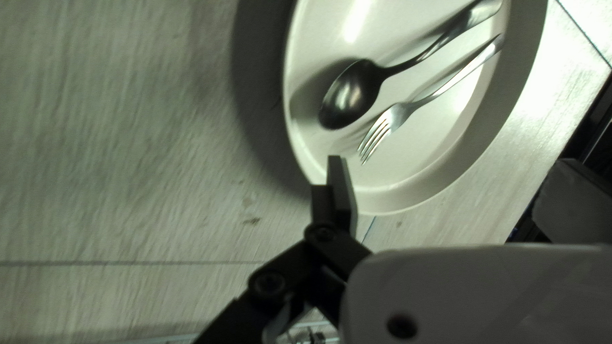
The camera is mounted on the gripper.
Where along the depth axis is the point at x=256, y=117, counting from the camera?
=> 21.8 centimeters
How far does the camera sit from the point at x=271, y=214?
=> 26.0 centimeters
Which is the far one, the point at x=279, y=313 or the point at x=355, y=59?
=> the point at x=355, y=59
What depth does the camera see the point at x=243, y=144 at?
=> 22.2 centimeters
If I'm looking through this camera, how far away is the point at x=256, y=201?
=> 24.7 centimeters
the depth at the point at x=252, y=151?
=> 22.8 centimeters
